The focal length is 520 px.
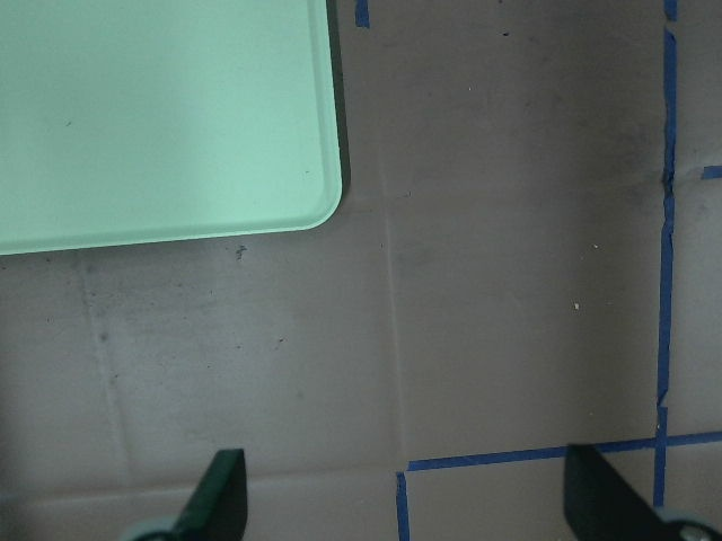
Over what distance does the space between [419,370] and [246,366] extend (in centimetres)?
14.9

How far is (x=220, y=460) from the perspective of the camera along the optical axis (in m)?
0.137

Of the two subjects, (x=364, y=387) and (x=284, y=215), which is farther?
(x=364, y=387)

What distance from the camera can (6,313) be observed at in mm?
436

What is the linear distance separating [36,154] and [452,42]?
33.5 cm

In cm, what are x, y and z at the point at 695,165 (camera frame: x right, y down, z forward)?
(27.2, -8.8, 42.6)

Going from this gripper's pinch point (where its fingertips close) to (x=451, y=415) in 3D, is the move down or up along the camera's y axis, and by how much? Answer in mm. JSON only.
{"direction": "down", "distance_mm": 70}

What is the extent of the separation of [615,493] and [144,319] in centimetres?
40.2

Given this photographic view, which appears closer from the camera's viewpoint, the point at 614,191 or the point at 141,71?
the point at 141,71

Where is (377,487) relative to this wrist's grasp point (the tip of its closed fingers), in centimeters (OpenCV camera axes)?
(0.1, 14.0, 31.9)

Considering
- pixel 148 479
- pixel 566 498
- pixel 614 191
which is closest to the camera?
pixel 566 498

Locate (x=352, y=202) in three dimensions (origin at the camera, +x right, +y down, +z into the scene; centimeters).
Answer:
(-0.8, -5.7, 42.5)

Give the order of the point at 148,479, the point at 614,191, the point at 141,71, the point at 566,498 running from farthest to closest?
the point at 148,479, the point at 614,191, the point at 141,71, the point at 566,498

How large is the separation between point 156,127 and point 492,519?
1.486ft

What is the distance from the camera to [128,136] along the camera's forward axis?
16.04 inches

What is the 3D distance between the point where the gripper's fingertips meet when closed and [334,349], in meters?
0.293

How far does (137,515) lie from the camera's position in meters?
0.479

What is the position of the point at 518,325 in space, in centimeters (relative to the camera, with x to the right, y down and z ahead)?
(13.4, 4.6, 45.1)

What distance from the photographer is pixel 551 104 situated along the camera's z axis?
41.3 cm

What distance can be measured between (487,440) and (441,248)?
18.2cm

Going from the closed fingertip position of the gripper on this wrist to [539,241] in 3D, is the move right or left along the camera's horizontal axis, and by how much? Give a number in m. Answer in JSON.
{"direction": "right", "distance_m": 0.135}

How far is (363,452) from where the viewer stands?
47.2 cm

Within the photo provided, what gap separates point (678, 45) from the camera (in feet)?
1.333

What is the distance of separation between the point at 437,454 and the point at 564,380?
0.132 m

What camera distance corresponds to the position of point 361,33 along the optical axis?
0.399 meters

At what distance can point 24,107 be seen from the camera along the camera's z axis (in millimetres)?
400
